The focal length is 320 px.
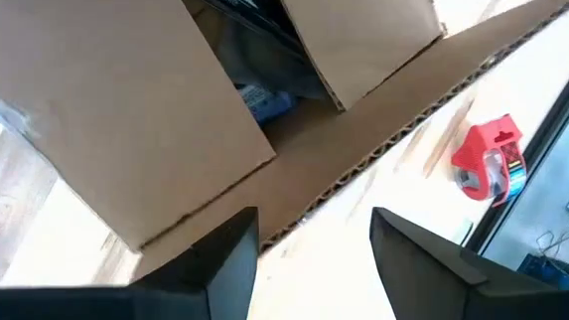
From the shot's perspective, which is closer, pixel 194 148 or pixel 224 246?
pixel 224 246

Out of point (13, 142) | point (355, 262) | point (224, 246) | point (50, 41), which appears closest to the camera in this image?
point (224, 246)

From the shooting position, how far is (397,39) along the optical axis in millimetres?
215

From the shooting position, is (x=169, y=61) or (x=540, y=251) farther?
(x=540, y=251)

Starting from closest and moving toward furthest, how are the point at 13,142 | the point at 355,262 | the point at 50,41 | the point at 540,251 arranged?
the point at 50,41 < the point at 13,142 < the point at 355,262 < the point at 540,251

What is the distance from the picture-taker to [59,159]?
6.51 inches

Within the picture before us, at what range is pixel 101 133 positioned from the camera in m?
0.171

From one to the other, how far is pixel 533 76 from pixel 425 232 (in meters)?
0.472

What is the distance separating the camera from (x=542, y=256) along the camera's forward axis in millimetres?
1948

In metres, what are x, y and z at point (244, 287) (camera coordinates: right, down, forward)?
(-0.010, 0.033, 0.083)

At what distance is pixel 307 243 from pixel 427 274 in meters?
0.292

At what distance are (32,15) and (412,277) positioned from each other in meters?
0.189

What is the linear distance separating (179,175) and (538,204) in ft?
7.480

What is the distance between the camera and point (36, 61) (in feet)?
0.503

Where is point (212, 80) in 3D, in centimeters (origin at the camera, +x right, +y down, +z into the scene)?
(-4.1, -4.4, 18.3)

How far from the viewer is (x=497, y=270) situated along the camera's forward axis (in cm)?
6.4

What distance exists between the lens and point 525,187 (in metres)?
0.442

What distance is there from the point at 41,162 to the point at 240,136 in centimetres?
16.6

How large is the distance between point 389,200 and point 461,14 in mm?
222

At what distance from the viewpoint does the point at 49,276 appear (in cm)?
26.4

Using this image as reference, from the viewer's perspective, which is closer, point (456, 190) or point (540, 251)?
point (456, 190)

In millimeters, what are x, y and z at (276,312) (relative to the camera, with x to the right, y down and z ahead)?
(-9, 173, 362)

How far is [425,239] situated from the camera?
0.079 meters
